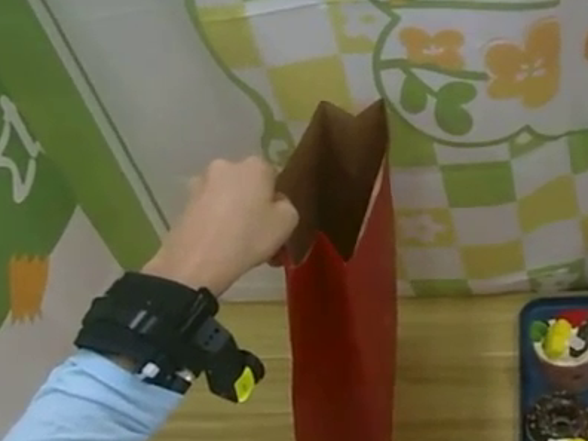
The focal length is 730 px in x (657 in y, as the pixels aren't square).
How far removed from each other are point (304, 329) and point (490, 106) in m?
0.294

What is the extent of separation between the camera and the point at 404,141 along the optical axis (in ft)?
2.330

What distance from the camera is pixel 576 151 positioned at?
2.358 feet

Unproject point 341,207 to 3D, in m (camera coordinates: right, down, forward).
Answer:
(0.045, -0.014, 0.694)

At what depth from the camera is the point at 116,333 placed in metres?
0.420

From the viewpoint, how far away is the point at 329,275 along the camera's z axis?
489 mm

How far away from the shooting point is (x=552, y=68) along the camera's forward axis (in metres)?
0.617

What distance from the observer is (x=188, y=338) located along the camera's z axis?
1.418ft

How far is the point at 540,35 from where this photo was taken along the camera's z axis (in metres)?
0.599

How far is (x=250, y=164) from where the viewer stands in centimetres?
49.0

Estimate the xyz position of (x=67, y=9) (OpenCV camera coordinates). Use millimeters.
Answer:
(-215, -226, 734)

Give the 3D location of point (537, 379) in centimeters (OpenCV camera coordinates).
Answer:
(25.5, 18.7, 75.5)

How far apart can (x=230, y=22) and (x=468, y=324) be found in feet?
1.592

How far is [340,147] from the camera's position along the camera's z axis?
25.87 inches

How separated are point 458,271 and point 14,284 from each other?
1.530 feet
